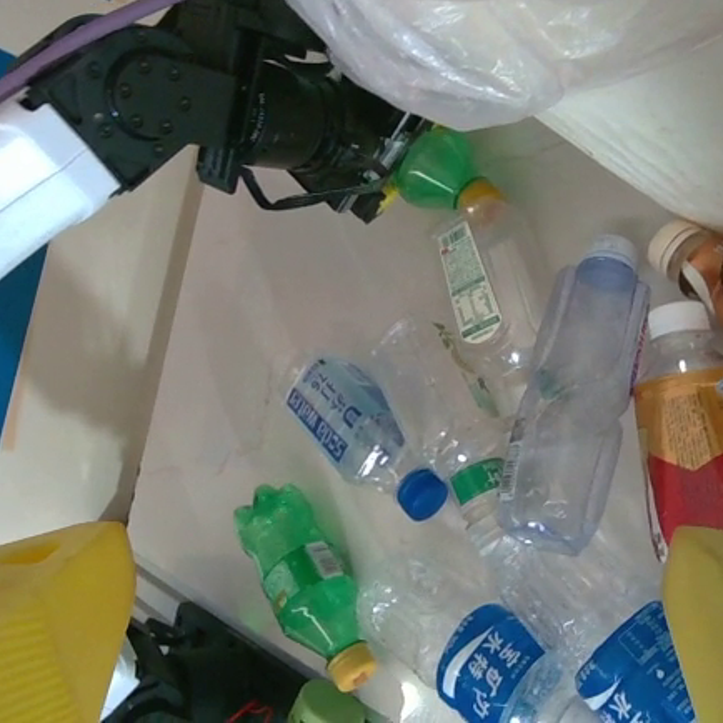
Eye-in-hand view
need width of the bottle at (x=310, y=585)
Approximately 5.9 centimeters.

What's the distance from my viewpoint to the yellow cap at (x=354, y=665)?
It's 44.2 centimeters away.

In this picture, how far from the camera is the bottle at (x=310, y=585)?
The camera is 46.5 centimeters from the bottle at (x=310, y=585).

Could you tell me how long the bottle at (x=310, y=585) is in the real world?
Approximately 16.1 centimeters.

